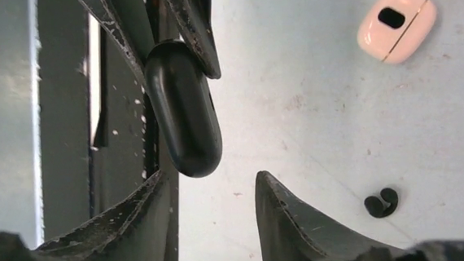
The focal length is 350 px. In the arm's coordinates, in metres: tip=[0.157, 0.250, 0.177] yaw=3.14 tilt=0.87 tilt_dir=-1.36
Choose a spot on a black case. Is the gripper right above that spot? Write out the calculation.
Black case: at (182, 108)
Going straight down, the gripper lands at: (262, 149)
Error right in the image ~ -0.014 m
Error up in the image ~ 0.030 m
Image right, in the arm's axes = (cos(yaw), sin(yaw)) = (cos(3.14), sin(3.14)) = (-1.000, 0.002)
Image up, in the arm's axes = (-sin(yaw), cos(yaw)) = (-0.002, -1.000)
Move = error right * image right + error up * image up = -0.014 * (-1.000, 0.002) + 0.030 * (-0.002, -1.000) = (0.014, -0.030) m
Target = tip + move = (0.157, 0.250) + (0.014, -0.030) = (0.171, 0.220) m
Distance to move = sqrt(0.014**2 + (-0.030)**2) = 0.033 m
Lined up (within 0.02 m)? 0.033 >= 0.02, so no
